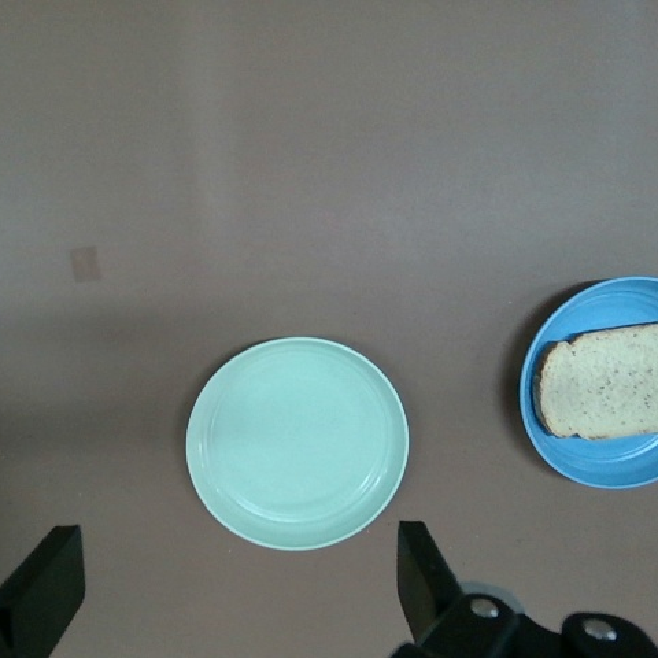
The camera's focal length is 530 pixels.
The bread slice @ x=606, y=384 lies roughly 45 cm from the fingertips.
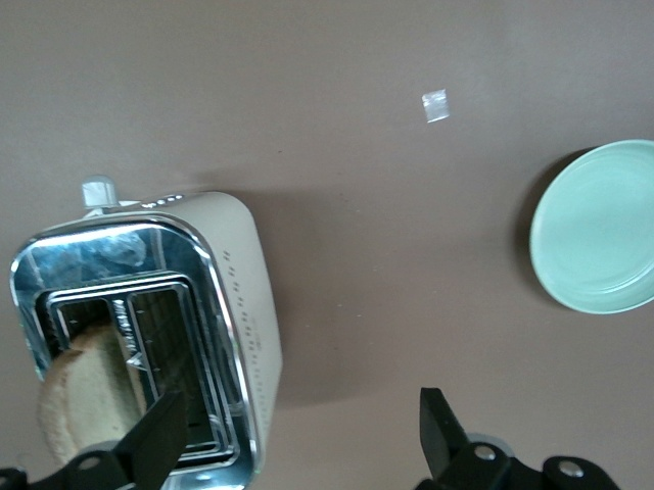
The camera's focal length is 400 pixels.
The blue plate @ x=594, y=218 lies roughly 44 cm from the fingertips.
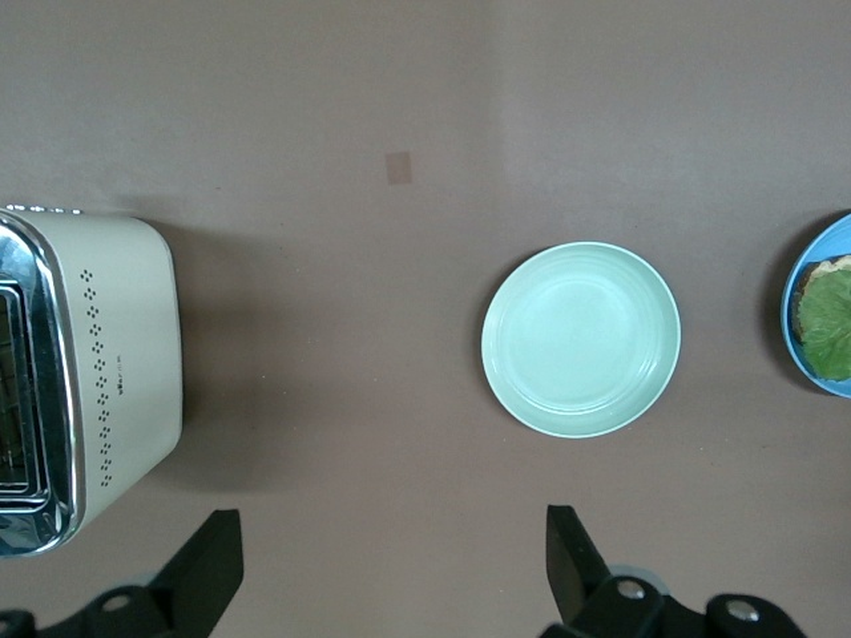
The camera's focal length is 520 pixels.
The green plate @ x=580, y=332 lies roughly 40 cm from the fingertips.
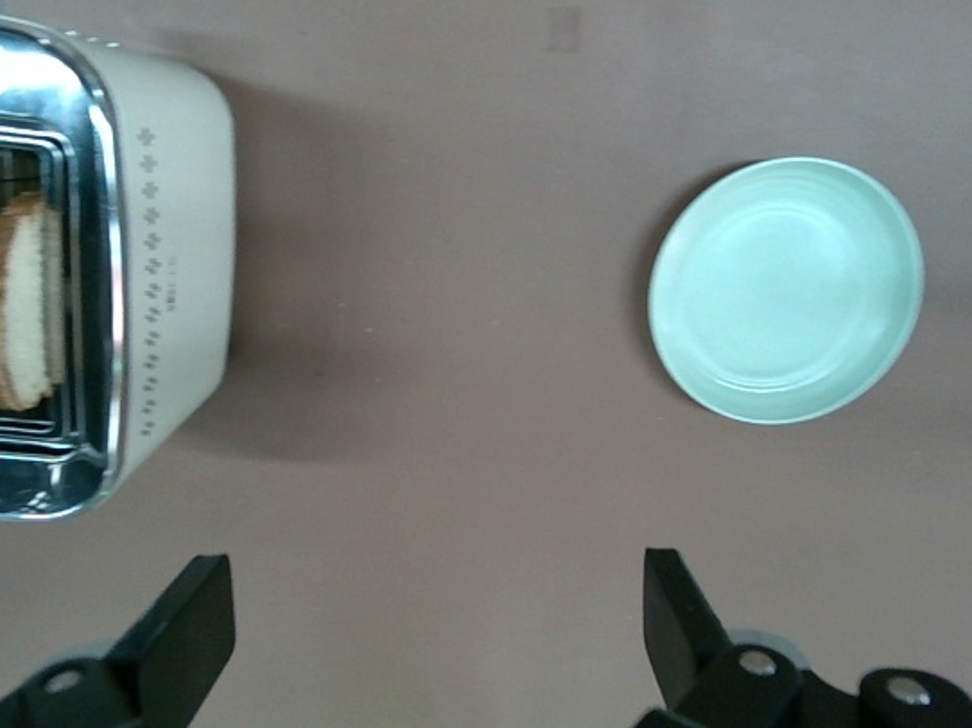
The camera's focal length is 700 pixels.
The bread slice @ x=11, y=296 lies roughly 24 cm from the fingertips.
